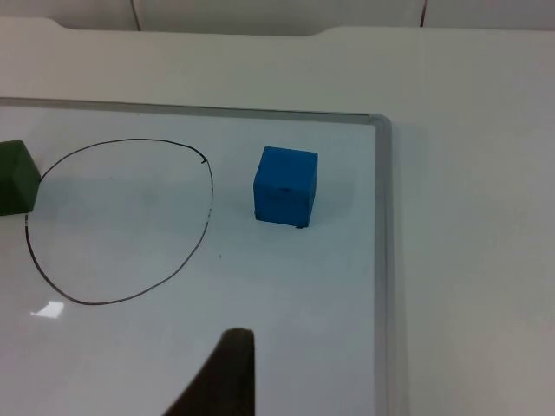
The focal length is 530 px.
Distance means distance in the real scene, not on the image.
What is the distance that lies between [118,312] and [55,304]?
0.053m

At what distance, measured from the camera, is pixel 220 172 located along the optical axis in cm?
53.3

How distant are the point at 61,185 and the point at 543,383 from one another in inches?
17.86

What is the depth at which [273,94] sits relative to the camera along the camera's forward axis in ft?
2.049

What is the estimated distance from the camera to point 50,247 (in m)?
0.474

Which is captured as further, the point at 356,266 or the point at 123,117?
the point at 123,117

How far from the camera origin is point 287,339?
40.6 centimetres

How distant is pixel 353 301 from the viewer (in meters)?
0.427

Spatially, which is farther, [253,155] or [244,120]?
[244,120]

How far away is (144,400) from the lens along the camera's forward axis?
378 mm

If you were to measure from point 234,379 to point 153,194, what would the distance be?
440mm

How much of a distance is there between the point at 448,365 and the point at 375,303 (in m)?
0.070

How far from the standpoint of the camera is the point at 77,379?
15.38 inches

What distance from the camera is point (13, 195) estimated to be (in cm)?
48.0

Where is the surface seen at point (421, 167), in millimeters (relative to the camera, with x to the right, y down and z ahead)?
(146, -56, 535)

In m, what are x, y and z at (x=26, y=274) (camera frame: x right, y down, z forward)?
(-0.213, 0.044, 0.455)

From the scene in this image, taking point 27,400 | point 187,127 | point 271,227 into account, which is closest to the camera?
point 27,400

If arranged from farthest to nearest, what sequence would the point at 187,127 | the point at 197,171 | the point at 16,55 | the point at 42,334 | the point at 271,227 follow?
the point at 16,55 > the point at 187,127 > the point at 197,171 > the point at 271,227 > the point at 42,334

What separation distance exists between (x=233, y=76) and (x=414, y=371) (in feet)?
1.371

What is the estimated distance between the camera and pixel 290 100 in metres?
0.616

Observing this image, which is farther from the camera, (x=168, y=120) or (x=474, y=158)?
(x=168, y=120)

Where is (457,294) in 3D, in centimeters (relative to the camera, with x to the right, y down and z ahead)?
(14.7, 5.8, 43.3)

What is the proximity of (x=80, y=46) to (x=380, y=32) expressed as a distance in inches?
15.62
